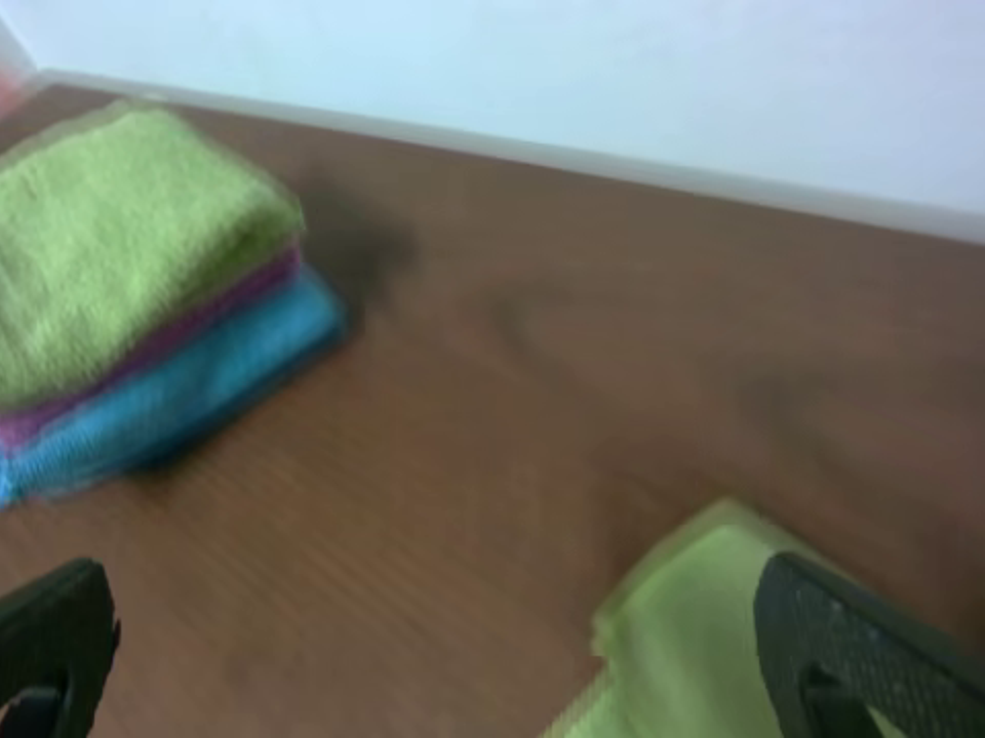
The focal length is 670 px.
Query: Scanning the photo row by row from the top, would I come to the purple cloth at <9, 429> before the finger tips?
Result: yes
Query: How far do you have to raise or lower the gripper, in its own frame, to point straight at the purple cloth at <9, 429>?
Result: down: 51 millimeters
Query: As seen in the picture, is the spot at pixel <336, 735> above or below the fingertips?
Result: below
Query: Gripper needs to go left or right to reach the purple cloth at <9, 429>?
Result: left
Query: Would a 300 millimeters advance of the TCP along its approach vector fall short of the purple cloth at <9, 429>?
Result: no
